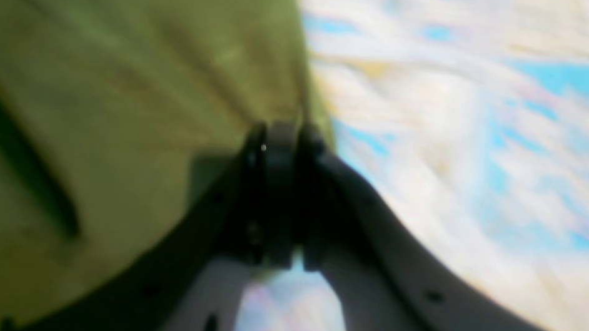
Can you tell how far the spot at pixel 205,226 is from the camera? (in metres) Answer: 0.074 metres
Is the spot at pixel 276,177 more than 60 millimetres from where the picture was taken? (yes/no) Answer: yes
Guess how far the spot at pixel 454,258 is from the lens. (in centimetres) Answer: 14.0 centimetres
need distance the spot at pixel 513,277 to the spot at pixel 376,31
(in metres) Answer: 0.117 metres
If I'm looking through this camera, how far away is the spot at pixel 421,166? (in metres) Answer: 0.137 metres
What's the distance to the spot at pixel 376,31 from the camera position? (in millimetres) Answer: 133 millimetres
